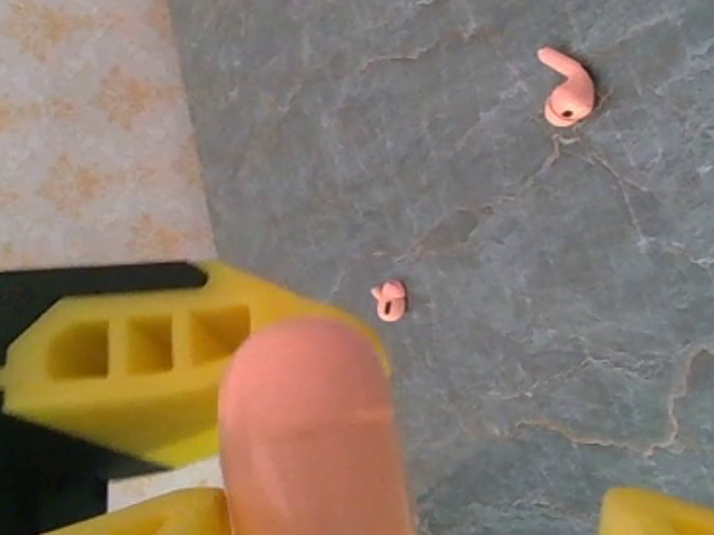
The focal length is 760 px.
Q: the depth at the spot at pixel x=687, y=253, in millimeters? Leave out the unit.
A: 253
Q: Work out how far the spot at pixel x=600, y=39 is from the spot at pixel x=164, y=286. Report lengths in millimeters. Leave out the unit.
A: 192
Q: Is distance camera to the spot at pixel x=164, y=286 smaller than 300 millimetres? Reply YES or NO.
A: YES
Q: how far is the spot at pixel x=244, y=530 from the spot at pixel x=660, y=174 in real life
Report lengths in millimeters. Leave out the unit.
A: 210
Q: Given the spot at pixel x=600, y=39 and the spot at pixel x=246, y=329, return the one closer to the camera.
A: spot at pixel x=246, y=329
